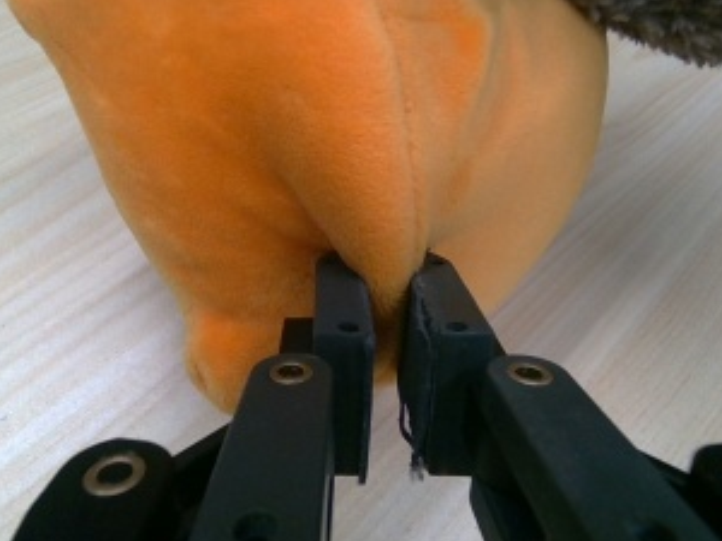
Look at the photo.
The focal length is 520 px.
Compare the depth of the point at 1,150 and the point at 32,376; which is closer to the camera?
the point at 32,376

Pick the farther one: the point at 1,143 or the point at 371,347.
the point at 1,143

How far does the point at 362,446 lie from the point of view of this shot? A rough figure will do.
8 cm

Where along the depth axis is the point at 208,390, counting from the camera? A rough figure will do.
11 cm

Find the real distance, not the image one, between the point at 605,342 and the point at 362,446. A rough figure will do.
12 cm

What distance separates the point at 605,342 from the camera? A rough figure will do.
17 cm

